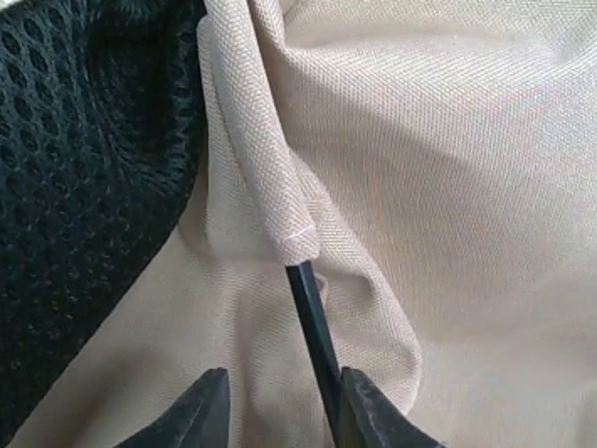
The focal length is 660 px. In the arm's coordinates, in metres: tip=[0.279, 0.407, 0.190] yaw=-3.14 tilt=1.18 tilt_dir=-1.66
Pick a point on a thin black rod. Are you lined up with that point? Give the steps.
Thin black rod: at (301, 278)
Spot straight below the gripper: (261, 401)
Gap right in the picture ≈ 0.001 m
Gap up in the picture ≈ 0.020 m
Picture right, in the arm's axes = (cos(yaw), sin(yaw)) = (cos(-3.14), sin(-3.14)) = (-1.000, -0.002)
Picture up, in the arm's axes = (-sin(yaw), cos(yaw)) = (0.002, -1.000)
Move = gap right · picture right + gap up · picture up = 0.001 · (-1.000, -0.002) + 0.020 · (0.002, -1.000) = (-0.001, -0.020) m
New position = tip + move = (0.279, 0.407) + (-0.001, -0.020) = (0.278, 0.387) m
Distance to move = √((-0.001)² + (-0.020)²) = 0.02002 m
Lined up (within 0.02 m)? 0.02002 ≥ 0.02, so no
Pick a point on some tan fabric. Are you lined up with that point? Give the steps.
Tan fabric: at (545, 283)
Spot straight below the gripper: (261, 401)
Gap right in the picture ≈ 0.086 m
Gap up in the picture ≈ 0.038 m
Picture right, in the arm's axes = (cos(yaw), sin(yaw)) = (cos(-3.14), sin(-3.14)) = (-1.000, -0.002)
Picture up, in the arm's axes = (-sin(yaw), cos(yaw)) = (0.002, -1.000)
Move = gap right · picture right + gap up · picture up = 0.086 · (-1.000, -0.002) + 0.038 · (0.002, -1.000) = (-0.086, -0.038) m
New position = tip + move = (0.279, 0.407) + (-0.086, -0.038) = (0.193, 0.369) m
Distance to move = √((-0.086)² + (-0.038)²) = 0.094 m
Lined up (within 0.02 m)? 0.094 ≥ 0.02, so no
